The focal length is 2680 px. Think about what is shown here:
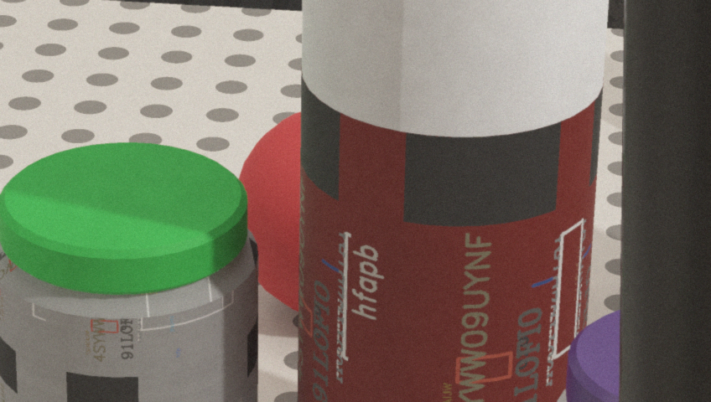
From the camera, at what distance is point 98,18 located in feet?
3.937

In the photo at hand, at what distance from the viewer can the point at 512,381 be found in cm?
78.5

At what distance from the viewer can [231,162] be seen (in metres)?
1.074

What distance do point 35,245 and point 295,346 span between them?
183 millimetres

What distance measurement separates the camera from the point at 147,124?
1.104m

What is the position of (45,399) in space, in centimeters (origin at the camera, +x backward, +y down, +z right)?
(-80.0, 5.9, -9.2)

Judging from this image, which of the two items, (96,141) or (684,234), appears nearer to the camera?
(684,234)

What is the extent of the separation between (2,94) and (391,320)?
396 mm

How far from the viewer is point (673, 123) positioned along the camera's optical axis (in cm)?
48.2

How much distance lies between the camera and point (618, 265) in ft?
3.294

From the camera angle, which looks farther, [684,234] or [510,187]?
[510,187]

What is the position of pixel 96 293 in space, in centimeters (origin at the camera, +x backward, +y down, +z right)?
(-78.3, 2.7, -7.6)

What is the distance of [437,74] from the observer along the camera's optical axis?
73.5 centimetres

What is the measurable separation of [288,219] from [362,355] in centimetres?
14.6

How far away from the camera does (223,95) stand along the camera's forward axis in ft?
3.708

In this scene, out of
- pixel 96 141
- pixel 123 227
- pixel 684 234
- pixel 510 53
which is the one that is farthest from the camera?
pixel 96 141

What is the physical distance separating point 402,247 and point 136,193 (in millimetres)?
93

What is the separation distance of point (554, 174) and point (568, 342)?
2.41 inches

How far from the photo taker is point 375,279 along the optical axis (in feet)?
2.528

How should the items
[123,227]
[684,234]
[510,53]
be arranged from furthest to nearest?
[123,227] → [510,53] → [684,234]

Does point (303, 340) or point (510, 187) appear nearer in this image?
point (510, 187)

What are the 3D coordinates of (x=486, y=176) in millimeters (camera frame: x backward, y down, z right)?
(-750, -7, 37)

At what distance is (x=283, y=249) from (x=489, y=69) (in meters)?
0.208
